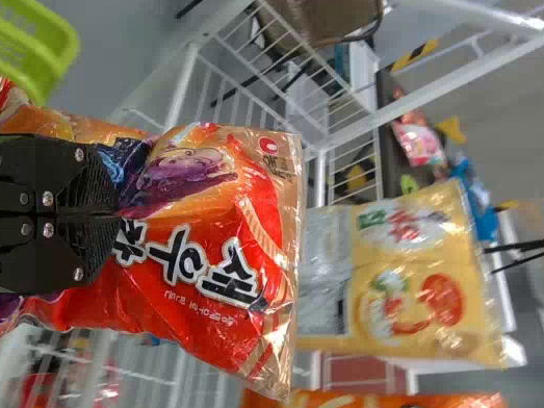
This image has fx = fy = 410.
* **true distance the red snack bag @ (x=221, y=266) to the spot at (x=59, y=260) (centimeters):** 5.8
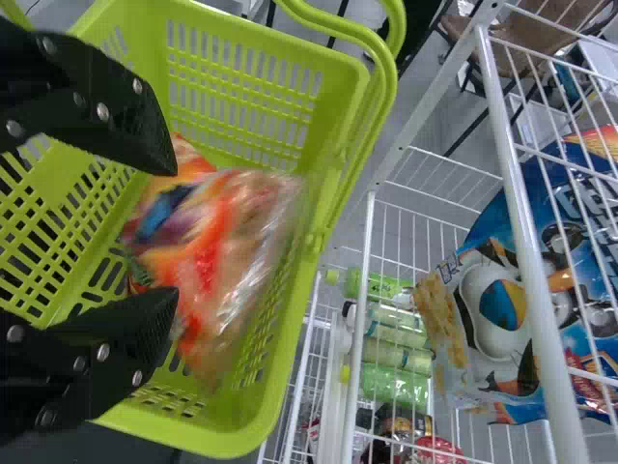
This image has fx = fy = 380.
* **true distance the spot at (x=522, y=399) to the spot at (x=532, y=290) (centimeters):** 22.5
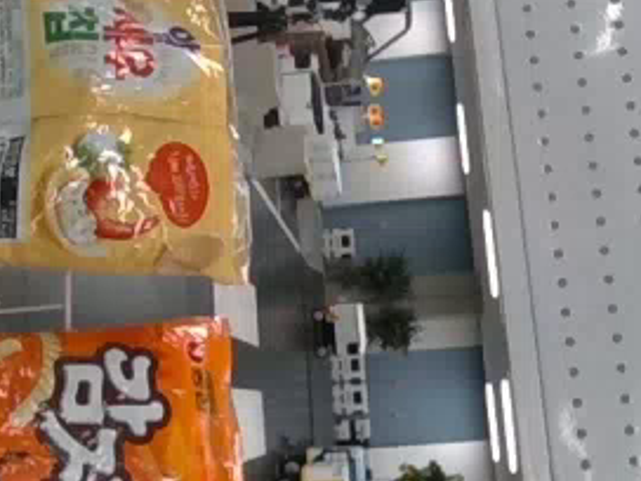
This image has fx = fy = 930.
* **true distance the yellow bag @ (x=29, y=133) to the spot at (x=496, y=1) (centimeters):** 27.1
